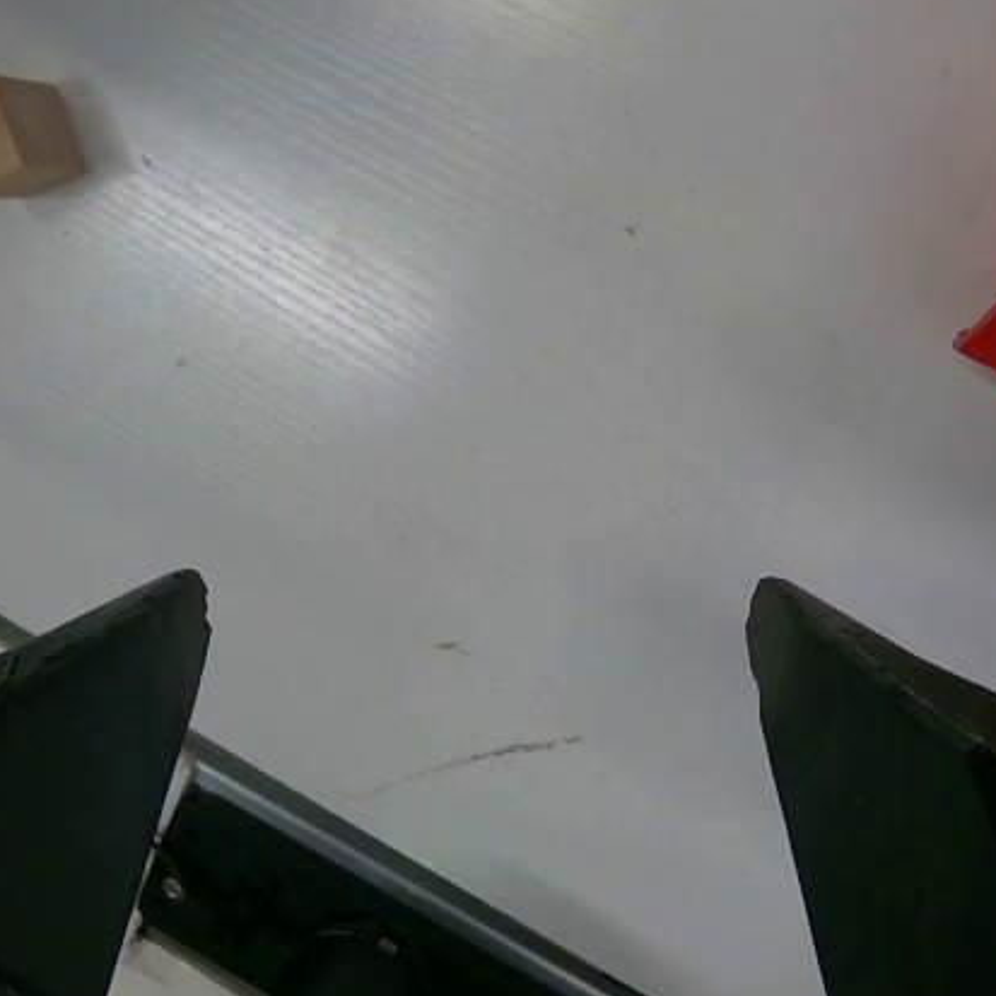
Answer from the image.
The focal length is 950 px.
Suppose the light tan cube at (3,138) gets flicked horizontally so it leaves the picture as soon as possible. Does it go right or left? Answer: Left.
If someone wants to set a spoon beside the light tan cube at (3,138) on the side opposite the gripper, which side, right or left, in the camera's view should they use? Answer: Left.
